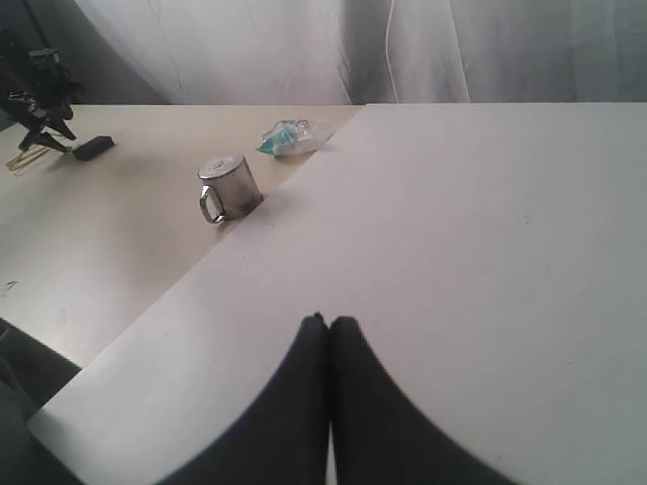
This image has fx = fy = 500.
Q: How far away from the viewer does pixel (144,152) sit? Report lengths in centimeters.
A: 110.0 centimetres
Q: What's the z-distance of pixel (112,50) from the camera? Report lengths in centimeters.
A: 153.9 centimetres
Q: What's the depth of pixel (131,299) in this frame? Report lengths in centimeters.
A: 64.3 centimetres
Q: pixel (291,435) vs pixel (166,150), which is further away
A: pixel (166,150)
